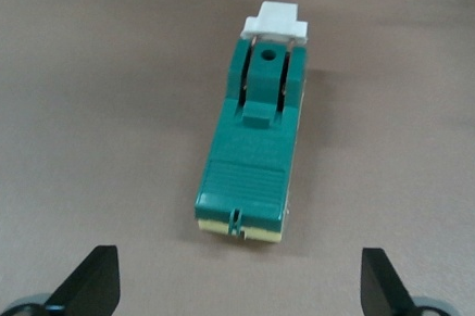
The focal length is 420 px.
### Can you confirm the jaws are lined up with the load switch located at (253, 140) to within 0.9 inches? Reply YES or NO.
NO

